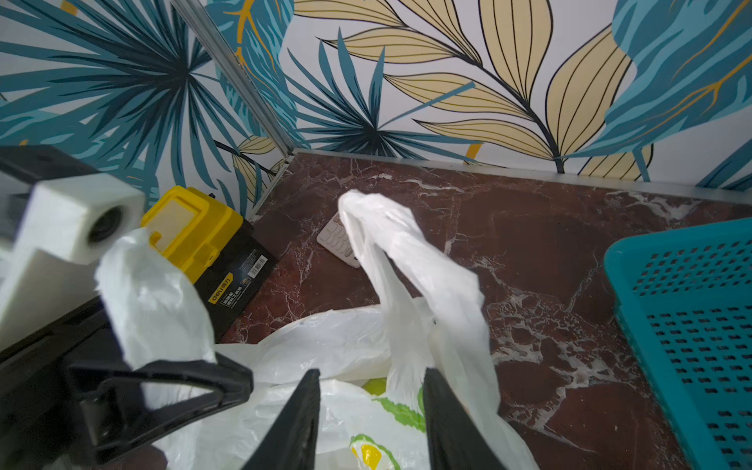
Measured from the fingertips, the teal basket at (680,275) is 39.0 centimeters away.
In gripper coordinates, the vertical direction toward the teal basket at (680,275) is down.
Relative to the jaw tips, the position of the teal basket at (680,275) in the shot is higher.
